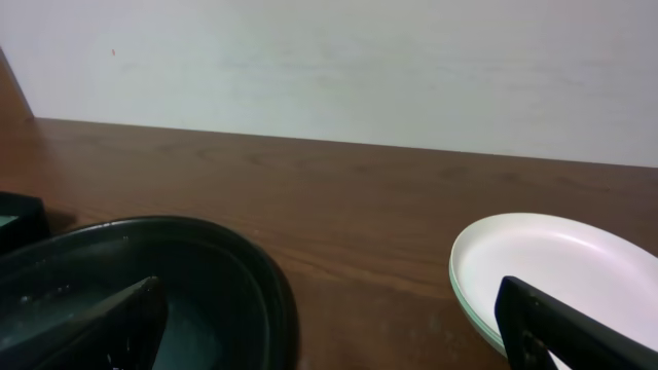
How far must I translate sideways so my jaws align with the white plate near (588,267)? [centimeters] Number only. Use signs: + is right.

24.6

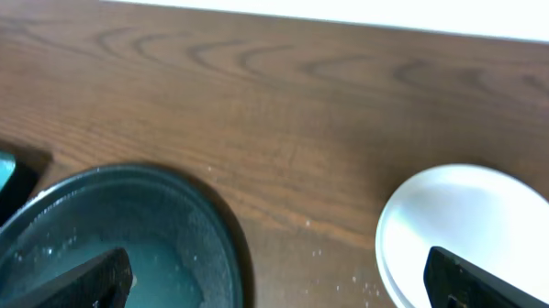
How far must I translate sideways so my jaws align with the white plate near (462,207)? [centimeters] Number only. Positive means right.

21.0

